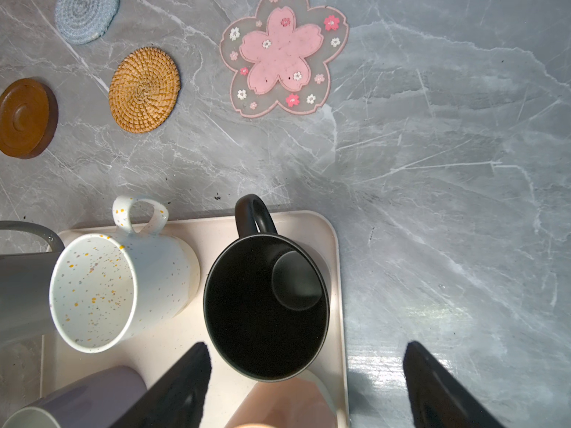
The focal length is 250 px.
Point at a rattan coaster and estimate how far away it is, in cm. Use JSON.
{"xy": [144, 89], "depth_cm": 32.1}
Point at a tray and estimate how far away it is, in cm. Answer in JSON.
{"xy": [156, 348], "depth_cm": 29.1}
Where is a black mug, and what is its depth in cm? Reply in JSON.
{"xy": [266, 296], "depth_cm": 24.6}
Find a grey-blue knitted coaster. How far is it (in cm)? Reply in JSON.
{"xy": [83, 17], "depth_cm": 35.2}
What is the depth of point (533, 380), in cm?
21.5
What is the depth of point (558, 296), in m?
0.22
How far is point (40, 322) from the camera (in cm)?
23.1
